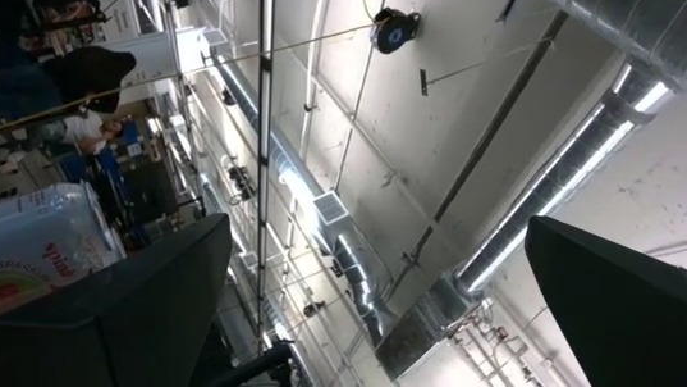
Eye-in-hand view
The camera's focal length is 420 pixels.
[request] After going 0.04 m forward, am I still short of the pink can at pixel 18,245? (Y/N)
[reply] Y
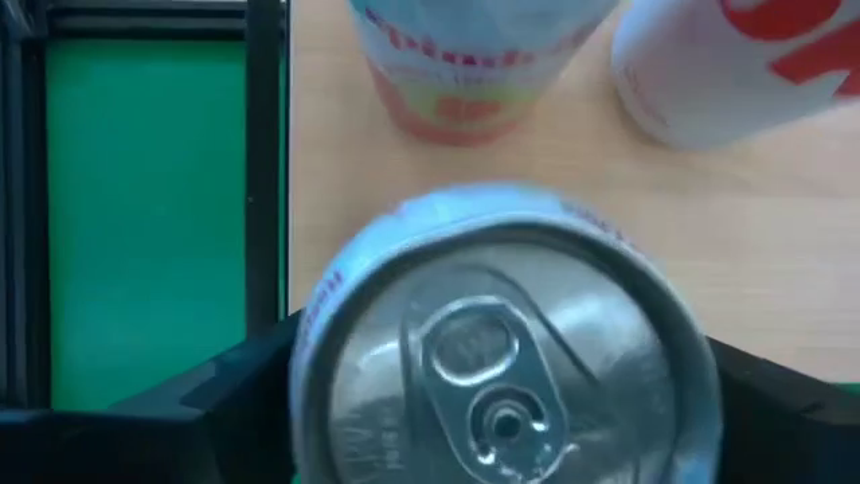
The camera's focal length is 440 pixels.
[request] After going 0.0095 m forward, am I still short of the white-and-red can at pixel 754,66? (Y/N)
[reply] Y
